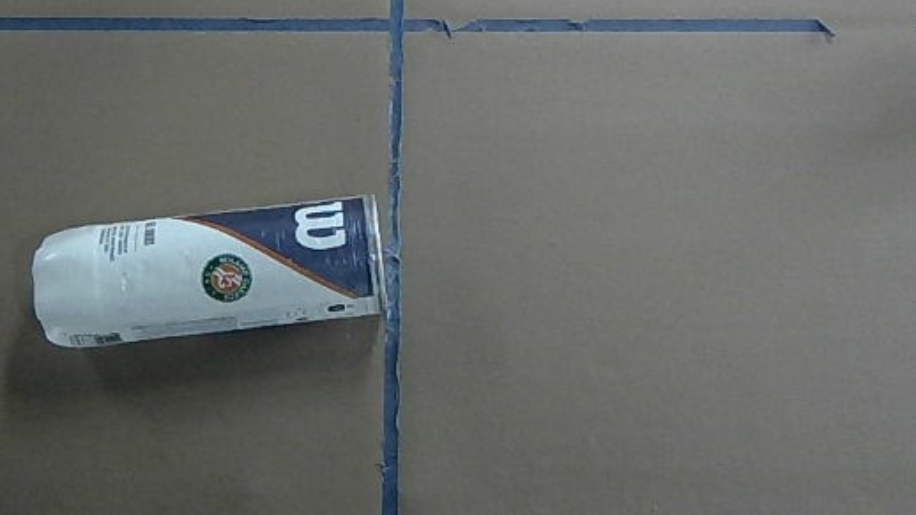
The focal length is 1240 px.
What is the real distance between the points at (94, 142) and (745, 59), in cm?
46.6
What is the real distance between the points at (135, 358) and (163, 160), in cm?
14.0
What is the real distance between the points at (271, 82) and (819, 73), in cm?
39.4
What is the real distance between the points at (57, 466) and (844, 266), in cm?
53.4
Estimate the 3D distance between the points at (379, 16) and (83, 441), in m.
0.357
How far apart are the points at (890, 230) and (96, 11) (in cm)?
58.1
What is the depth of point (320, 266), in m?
0.758
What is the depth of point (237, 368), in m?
0.809
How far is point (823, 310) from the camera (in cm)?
82.6
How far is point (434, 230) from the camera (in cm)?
84.3
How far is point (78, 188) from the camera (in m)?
0.853
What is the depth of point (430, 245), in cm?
83.8
